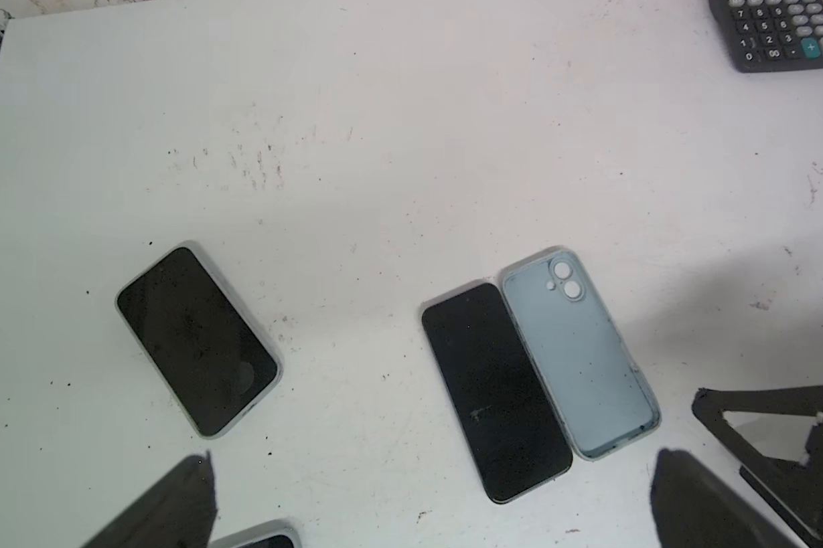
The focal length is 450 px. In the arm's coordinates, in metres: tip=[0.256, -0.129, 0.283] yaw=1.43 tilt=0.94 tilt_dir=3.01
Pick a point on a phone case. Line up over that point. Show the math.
Phone case: pixel (603, 399)
Going straight down, the gripper lands at: (434, 475)
Offset right in the picture ≈ 0.135 m
Offset up in the picture ≈ 0.048 m
Picture right, in the arm's axes = (cos(yaw), sin(yaw)) = (cos(1.43), sin(1.43)) = (0.140, 0.990)
Picture up, in the arm's axes = (-sin(yaw), cos(yaw)) = (-0.990, 0.140)
Move = offset right × picture right + offset up × picture up = 0.135 × (0.140, 0.990) + 0.048 × (-0.990, 0.140) = (-0.029, 0.140) m
Target = tip + move = (0.256, -0.129) + (-0.029, 0.140) = (0.227, 0.011) m
Length of the move = √((-0.029)² + 0.140²) = 0.143 m
Lined up to begin with (within 0.02 m)? 0.143 ≥ 0.02, so no
